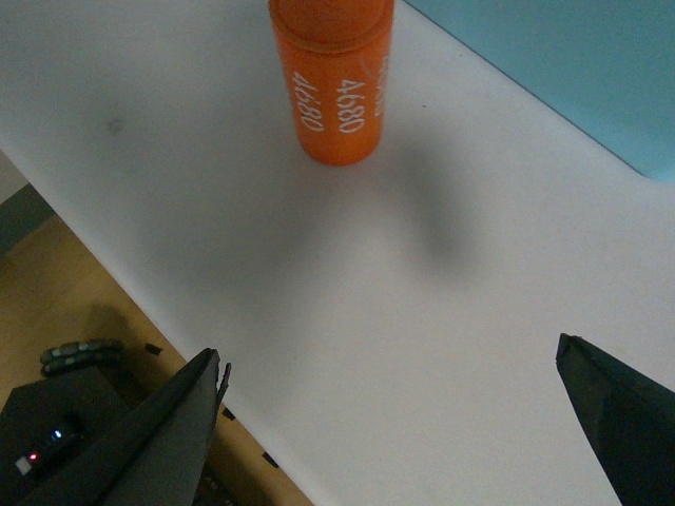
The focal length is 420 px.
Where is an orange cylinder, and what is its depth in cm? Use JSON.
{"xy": [333, 42], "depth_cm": 15.1}
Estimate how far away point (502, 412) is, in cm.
18.5
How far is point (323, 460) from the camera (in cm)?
18.1
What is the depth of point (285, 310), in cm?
20.3
